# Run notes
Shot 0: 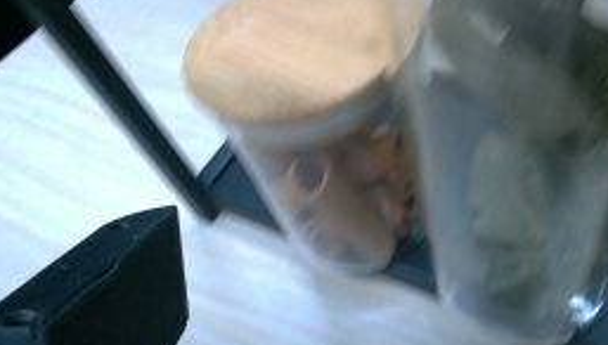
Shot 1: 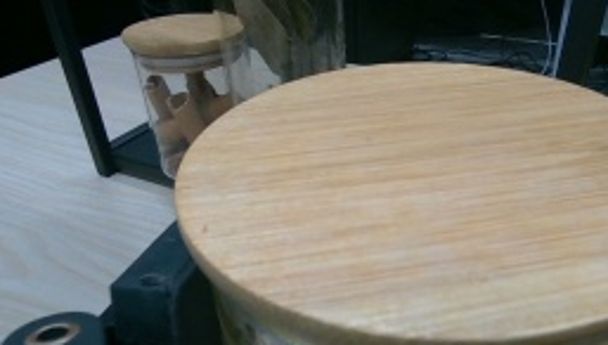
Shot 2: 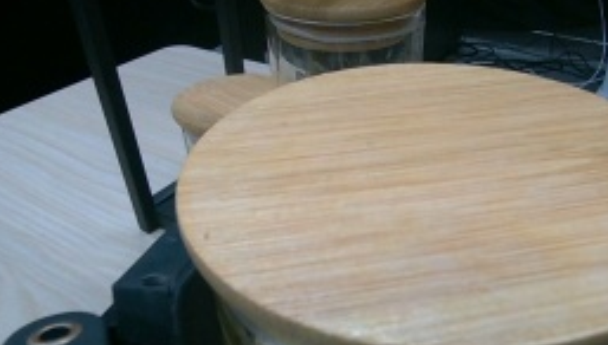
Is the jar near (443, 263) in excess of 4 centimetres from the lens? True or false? true
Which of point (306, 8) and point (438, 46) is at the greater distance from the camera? point (438, 46)
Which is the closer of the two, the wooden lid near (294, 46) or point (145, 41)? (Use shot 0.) the wooden lid near (294, 46)
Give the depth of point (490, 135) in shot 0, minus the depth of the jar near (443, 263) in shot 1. 4 centimetres
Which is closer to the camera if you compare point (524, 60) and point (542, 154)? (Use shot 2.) point (542, 154)
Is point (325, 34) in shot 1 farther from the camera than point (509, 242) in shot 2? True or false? true
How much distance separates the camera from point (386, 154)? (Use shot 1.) 8 centimetres
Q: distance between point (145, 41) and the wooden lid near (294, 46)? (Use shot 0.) 27 centimetres
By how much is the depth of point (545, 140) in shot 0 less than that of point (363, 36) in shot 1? 166 centimetres
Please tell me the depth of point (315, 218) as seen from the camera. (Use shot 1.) 7 centimetres
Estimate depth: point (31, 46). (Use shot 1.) 137 centimetres
